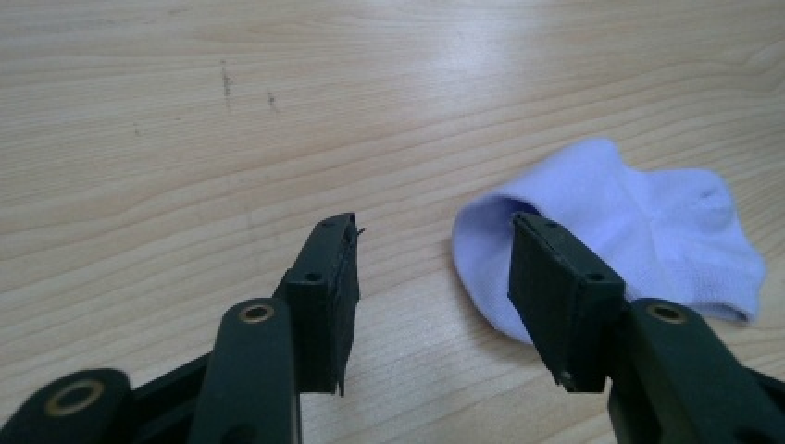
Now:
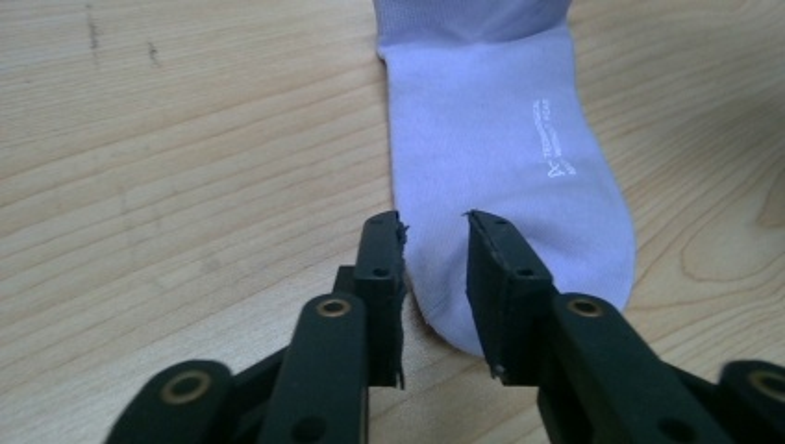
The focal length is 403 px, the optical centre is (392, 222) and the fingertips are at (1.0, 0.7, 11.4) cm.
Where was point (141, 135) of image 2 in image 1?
[263, 166]
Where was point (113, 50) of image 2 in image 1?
[242, 97]
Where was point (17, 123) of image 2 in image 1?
[169, 150]
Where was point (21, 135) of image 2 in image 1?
[172, 161]
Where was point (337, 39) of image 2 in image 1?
[425, 97]
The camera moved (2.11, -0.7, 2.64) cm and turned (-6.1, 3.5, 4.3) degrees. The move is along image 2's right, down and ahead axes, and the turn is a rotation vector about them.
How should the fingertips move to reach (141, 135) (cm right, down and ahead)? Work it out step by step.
Same point in image 1: (263, 166)
Lens distortion: small
With the camera's turn undone = (263, 166) rotated by (6.1, -3.5, -4.3) degrees = (227, 131)
Shift in x = 227 - 141 = 86 px
Pixels from centre = 227 - 392 = -165 px
Depth = (focal length × move right - pixels from centre × move ahead) / shift = (403 × 2.11 - (-165) × 2.64) / 86 = (850.33 - (-435.6)) / 86 = 1285.93 / 86 = 15.0 cm
Right of the camera = (x - centre x) × depth / focal length = (141 - 392) × 15.0 / 403 = -9.3 cm
Down from the camera = (y - centre y) × depth / focal length = (135 - 222) × 15.0 / 403 = -3.2 cm
From the fingertips = (right, down, depth) - fingertips = (-9.3, -3.2, 15.0) - (1.0, 0.7, 11.4) = (-10.3, -3.9, 3.6) cm
Between the fingers? no
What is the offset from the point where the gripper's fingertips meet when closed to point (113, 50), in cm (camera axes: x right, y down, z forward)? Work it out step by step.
Same point in image 1: (242, 97)
Lens distortion: small
With the camera's turn undone = (242, 97) rotated by (6.1, -3.5, -4.3) degrees = (195, 58)
Shift in x = 195 - 113 = 82 px
Pixels from centre = 195 - 392 = -197 px
Depth = (focal length × move right - pixels from centre × move ahead) / shift = (403 × 2.11 - (-197) × 2.64) / 82 = (850.33 - (-520.08)) / 82 = 1370.41 / 82 = 16.7 cm
Right of the camera ≈ -11.7 cm
Down from the camera ≈ -7.2 cm
From the fingertips = (right, down, depth) - fingertips = (-11.7, -7.2, 16.7) - (1.0, 0.7, 11.4) = (-12.7, -7.9, 5.3) cm
Between the fingers? no
